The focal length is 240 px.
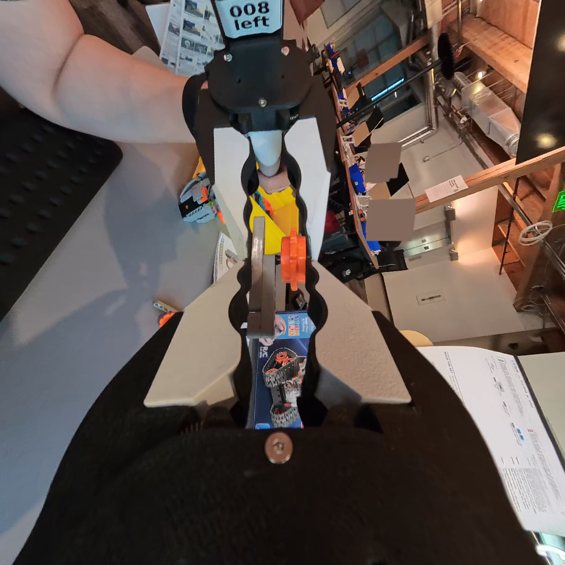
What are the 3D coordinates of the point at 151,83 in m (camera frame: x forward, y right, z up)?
(0.262, -0.144, 0.220)

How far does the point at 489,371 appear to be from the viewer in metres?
0.489

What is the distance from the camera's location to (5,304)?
8.86 inches

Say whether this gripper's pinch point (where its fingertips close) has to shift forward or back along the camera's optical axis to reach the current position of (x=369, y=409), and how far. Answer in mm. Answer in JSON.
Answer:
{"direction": "back", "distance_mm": 91}

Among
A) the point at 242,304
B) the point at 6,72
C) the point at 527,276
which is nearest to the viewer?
the point at 242,304

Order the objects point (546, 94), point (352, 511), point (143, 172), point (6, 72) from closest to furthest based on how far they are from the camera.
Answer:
point (352, 511) → point (6, 72) → point (143, 172) → point (546, 94)

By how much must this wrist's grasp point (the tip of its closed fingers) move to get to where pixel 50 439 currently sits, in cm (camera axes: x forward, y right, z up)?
(8.3, -23.0, -17.0)

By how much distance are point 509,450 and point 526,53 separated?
590.9cm

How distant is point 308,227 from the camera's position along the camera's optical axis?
15.7 centimetres

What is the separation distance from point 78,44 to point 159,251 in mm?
247

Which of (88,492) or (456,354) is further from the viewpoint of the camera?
(456,354)

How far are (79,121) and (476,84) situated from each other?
6233 millimetres

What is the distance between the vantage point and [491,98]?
3.817m

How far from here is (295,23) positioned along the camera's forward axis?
1840mm

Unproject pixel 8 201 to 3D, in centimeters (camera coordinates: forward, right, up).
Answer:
(24.3, -28.1, 8.3)

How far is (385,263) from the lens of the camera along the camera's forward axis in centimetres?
306.7

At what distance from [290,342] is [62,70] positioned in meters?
0.499

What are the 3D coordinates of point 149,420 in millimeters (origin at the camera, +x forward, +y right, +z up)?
(59, -33, -34)

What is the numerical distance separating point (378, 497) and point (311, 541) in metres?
0.014

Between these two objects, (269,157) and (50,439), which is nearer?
(269,157)

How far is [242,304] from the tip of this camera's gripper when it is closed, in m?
0.057

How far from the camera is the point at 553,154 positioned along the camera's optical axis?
8.668 ft

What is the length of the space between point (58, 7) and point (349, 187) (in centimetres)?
266.9

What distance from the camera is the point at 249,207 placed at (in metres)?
0.164

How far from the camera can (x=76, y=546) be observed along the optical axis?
38mm

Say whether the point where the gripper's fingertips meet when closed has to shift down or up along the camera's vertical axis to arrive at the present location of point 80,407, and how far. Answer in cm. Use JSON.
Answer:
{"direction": "down", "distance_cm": 15.1}

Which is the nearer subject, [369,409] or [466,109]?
[369,409]
